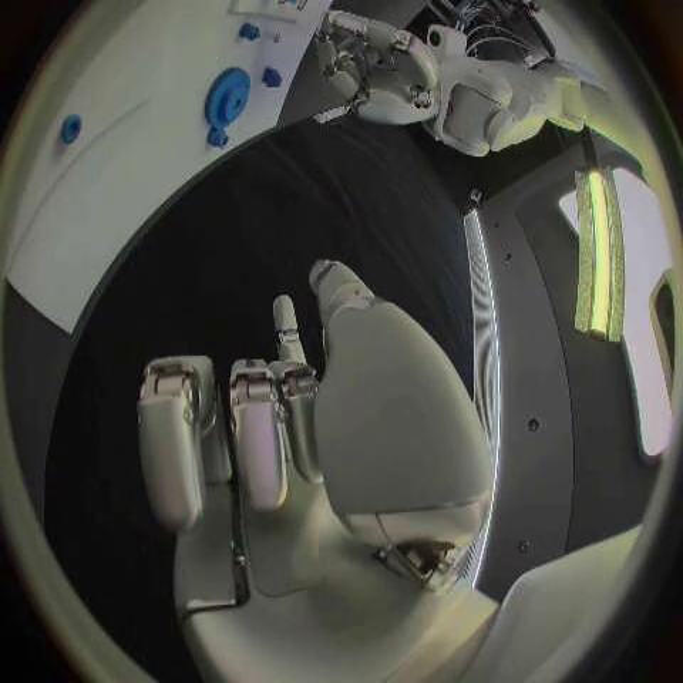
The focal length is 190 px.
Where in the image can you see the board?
[114, 157]

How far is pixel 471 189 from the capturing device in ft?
6.53

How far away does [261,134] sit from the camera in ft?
0.82

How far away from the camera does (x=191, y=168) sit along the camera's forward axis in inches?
6.46
